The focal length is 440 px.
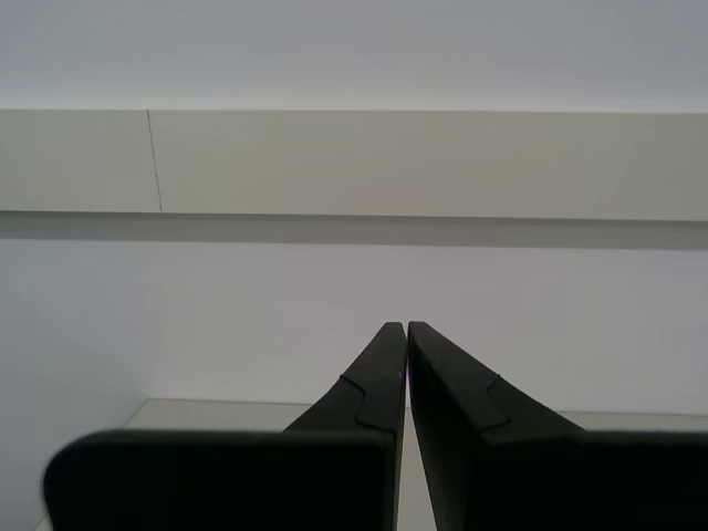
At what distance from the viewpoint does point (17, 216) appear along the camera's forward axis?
20.74 inches

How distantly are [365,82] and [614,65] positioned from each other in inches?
10.29

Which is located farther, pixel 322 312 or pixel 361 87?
pixel 322 312

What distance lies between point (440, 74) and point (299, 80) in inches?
5.93

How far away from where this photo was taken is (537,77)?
1.493 feet

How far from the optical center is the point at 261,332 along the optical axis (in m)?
0.58

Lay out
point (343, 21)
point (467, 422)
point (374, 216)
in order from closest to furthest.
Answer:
1. point (467, 422)
2. point (343, 21)
3. point (374, 216)

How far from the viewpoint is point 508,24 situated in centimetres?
44.1

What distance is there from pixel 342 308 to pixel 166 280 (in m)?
0.23

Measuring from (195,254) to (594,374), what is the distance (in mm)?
556

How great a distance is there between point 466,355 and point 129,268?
56.5cm

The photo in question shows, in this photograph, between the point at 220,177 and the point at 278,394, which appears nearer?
the point at 220,177

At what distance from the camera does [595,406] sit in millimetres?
609

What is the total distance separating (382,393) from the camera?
0.07 metres

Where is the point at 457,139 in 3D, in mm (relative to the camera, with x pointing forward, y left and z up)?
(463, -101, 137)

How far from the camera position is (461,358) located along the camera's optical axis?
0.08 m

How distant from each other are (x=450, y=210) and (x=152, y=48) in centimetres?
36.6

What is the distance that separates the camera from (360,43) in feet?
1.48

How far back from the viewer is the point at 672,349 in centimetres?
57.6

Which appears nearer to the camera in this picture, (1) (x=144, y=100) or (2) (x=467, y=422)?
(2) (x=467, y=422)

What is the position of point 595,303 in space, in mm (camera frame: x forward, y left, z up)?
(555, -300, -46)

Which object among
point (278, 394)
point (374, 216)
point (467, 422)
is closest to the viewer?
point (467, 422)

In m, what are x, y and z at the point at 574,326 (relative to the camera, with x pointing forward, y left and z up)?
(0.566, -0.278, -0.077)
